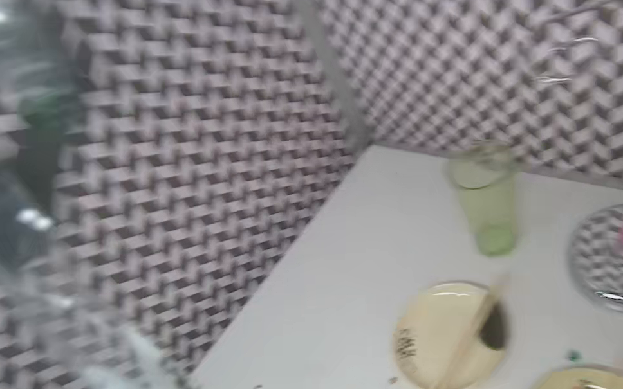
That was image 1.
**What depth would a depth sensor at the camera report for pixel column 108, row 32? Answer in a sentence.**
The range from the camera to pixel column 108, row 32 is 0.595 metres.

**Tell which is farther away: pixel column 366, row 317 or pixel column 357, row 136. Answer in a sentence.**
Checking pixel column 366, row 317 against pixel column 357, row 136, the farther from the camera turns out to be pixel column 357, row 136.

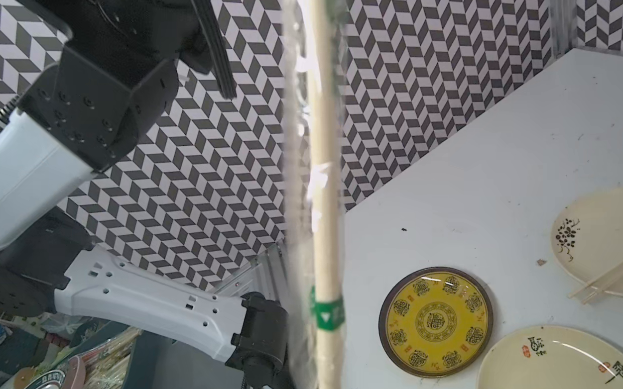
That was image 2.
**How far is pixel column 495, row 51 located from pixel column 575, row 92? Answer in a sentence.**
The 3D distance between pixel column 495, row 51 and pixel column 575, row 92 comes to 0.156 metres.

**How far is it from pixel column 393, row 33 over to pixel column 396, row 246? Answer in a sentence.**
The 3D distance between pixel column 393, row 33 and pixel column 396, row 246 comes to 0.343 metres.

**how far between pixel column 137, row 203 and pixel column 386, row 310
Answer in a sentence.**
Measured point to point, pixel column 137, row 203 and pixel column 386, row 310 are 0.470 metres apart.

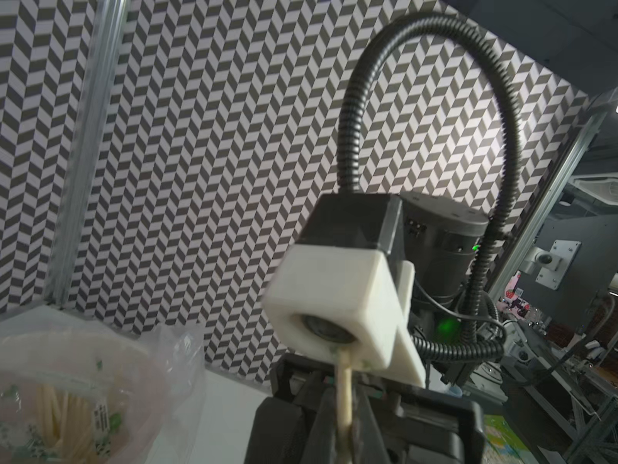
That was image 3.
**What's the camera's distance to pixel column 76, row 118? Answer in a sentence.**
Along the camera's viewing axis, pixel column 76, row 118 is 0.564 metres out.

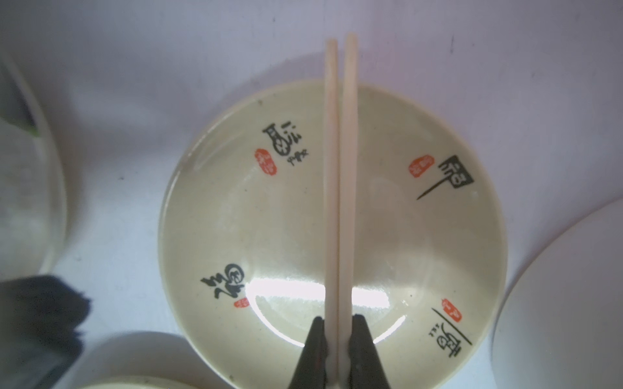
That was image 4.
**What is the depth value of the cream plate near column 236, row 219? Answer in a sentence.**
The depth of the cream plate near column 236, row 219 is 0.104 metres.

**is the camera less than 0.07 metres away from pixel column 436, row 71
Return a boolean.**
false

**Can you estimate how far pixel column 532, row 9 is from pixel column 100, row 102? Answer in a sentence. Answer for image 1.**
The straight-line distance between pixel column 100, row 102 and pixel column 532, row 9 is 0.535 metres.

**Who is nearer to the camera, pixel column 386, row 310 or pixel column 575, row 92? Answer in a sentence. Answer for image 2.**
For pixel column 386, row 310 versus pixel column 575, row 92, closer to the camera is pixel column 386, row 310.

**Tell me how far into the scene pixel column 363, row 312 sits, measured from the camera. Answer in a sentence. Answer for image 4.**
Measured from the camera, pixel column 363, row 312 is 0.116 metres away.

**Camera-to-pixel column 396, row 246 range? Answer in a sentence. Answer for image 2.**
The camera sees pixel column 396, row 246 at a depth of 0.565 metres.

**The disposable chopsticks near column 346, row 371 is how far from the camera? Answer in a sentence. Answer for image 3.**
The disposable chopsticks near column 346, row 371 is at a depth of 0.075 metres.

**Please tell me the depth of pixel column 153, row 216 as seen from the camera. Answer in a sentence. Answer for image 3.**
The camera sees pixel column 153, row 216 at a depth of 0.622 metres.

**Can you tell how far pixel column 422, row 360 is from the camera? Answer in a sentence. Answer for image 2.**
Looking through the camera, pixel column 422, row 360 is about 0.409 metres away.

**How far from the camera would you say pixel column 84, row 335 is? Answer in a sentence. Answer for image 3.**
Pixel column 84, row 335 sits 0.304 metres from the camera.

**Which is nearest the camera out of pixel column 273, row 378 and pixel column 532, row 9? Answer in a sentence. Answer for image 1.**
Out of pixel column 273, row 378 and pixel column 532, row 9, closest to the camera is pixel column 532, row 9.

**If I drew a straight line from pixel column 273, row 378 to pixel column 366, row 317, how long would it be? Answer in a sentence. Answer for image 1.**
A straight line from pixel column 273, row 378 to pixel column 366, row 317 would be 0.161 metres long.

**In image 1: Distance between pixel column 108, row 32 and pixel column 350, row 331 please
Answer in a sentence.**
The distance from pixel column 108, row 32 to pixel column 350, row 331 is 0.478 metres.

